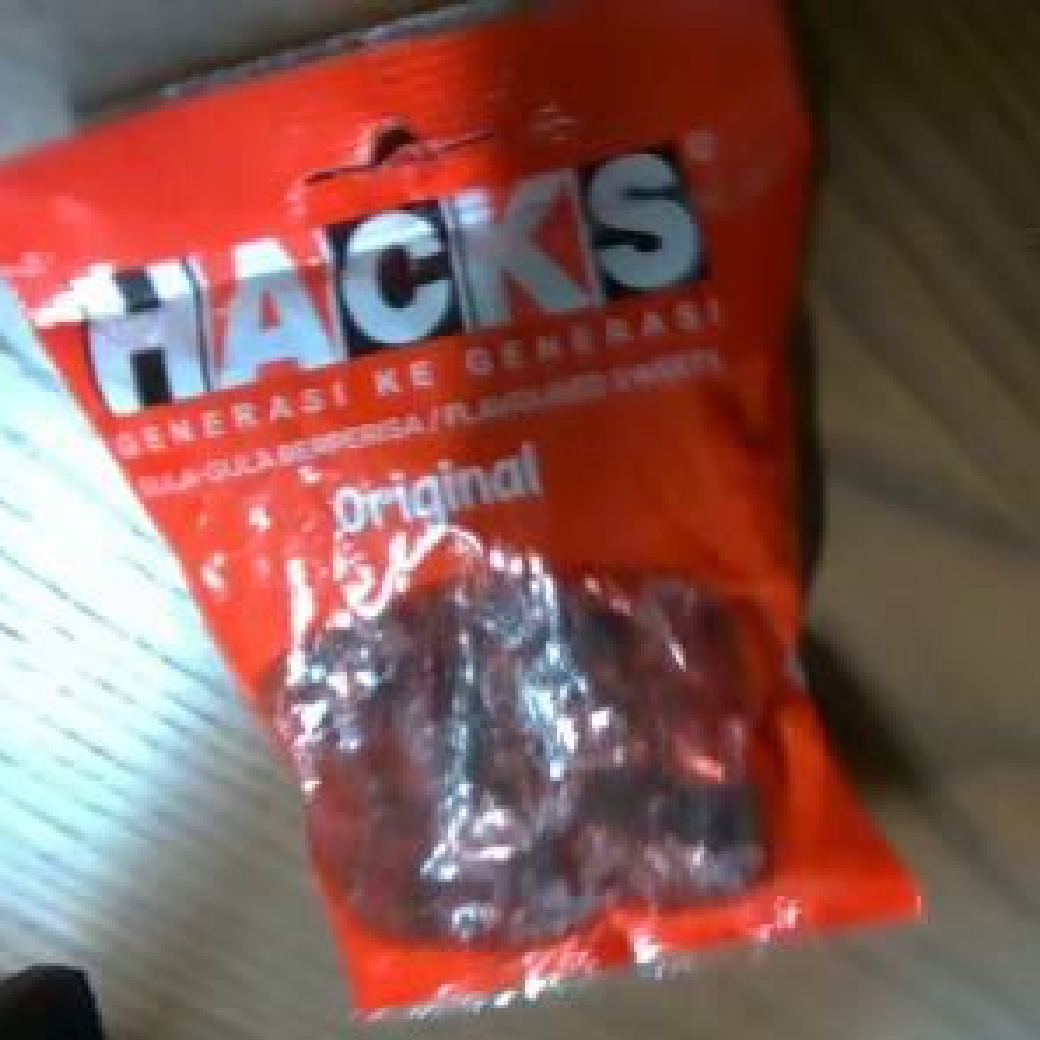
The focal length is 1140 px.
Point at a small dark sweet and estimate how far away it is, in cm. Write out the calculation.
Position in the image: (516, 719)
Endpoints: (311, 804), (758, 699)
Span in the image = √((758 − 311)² + (804 − 699)²) = 459 px
True span ≈ 7.2 cm
Depth = focal length × true span ÷ span in the image = 1140 × 7.2 ÷ 459 = 17.9 cm
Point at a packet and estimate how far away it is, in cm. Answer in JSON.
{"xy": [400, 274], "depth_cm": 15.2}
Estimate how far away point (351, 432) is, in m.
0.158
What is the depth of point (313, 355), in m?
0.154
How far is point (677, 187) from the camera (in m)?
0.154
